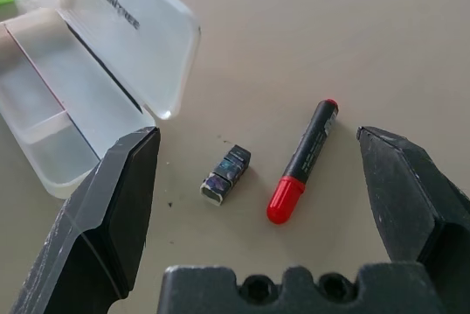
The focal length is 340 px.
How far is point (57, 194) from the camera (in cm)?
22.8
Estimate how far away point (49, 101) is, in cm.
28.1
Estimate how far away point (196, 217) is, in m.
0.23
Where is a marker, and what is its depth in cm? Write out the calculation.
Position in the image: (290, 189)
Endpoints: (293, 156), (313, 166)
Size in the image = sqrt((313 - 293)**2 + (166 - 156)**2) = 22 px
True size ~ 1.6 cm
Depth = focal length * true size / size in the image = 340 * 1.6 / 22 = 24.7 cm
